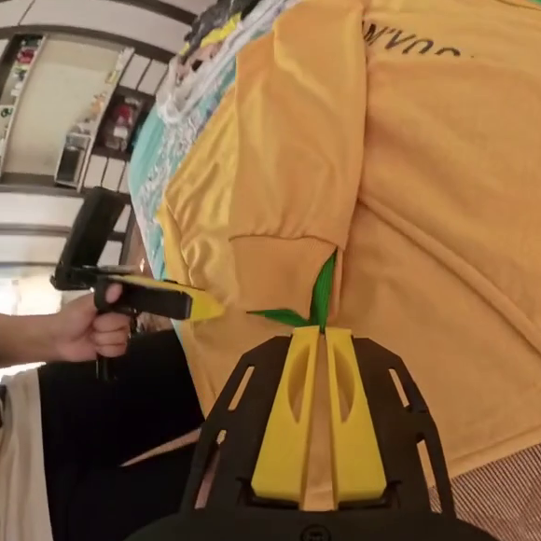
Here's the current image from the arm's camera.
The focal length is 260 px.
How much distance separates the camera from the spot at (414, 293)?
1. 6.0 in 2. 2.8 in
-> 1.
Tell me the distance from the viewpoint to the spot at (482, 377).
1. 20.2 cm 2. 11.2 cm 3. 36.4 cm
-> 2.
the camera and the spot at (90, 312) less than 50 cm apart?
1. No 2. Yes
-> 2.
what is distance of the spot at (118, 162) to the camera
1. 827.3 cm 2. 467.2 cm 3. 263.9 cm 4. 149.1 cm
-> 3.
